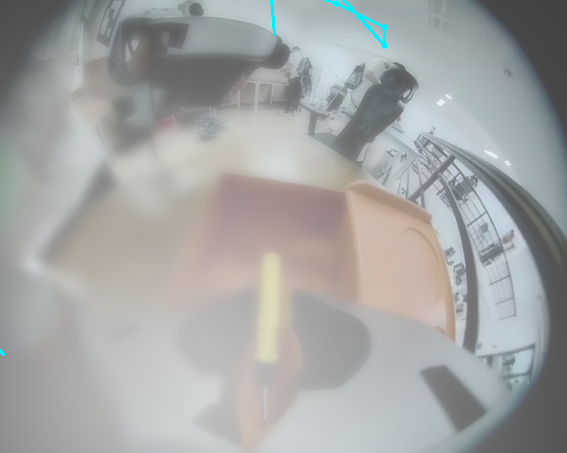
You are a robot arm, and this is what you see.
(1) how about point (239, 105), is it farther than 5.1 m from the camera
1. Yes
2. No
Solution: 2.
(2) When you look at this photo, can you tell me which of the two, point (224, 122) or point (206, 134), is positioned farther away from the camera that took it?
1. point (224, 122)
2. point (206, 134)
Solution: 1.
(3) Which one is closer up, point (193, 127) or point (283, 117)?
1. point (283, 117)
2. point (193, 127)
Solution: 2.
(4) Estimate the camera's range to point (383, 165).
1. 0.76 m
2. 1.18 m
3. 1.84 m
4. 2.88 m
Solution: 3.
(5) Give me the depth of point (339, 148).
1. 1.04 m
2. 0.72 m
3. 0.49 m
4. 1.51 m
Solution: 2.
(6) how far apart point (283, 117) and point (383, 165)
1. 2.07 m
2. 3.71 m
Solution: 1.
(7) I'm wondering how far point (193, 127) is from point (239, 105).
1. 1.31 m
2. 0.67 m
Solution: 1.
